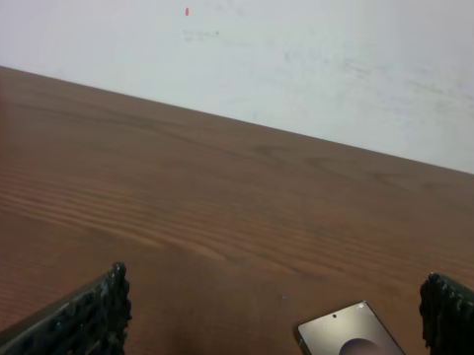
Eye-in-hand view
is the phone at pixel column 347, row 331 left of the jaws no
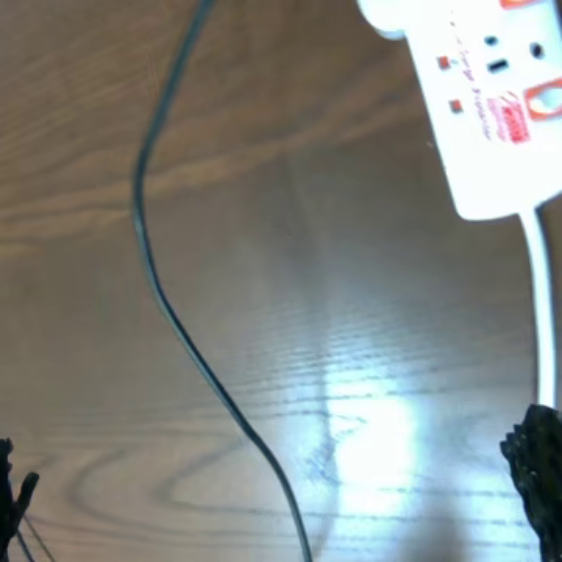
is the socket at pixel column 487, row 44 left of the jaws no
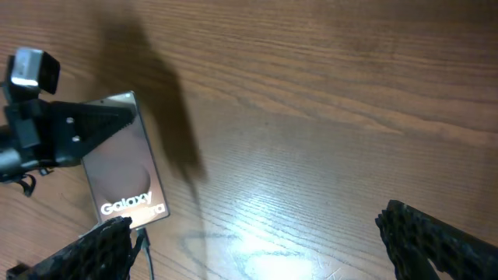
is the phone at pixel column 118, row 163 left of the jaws yes
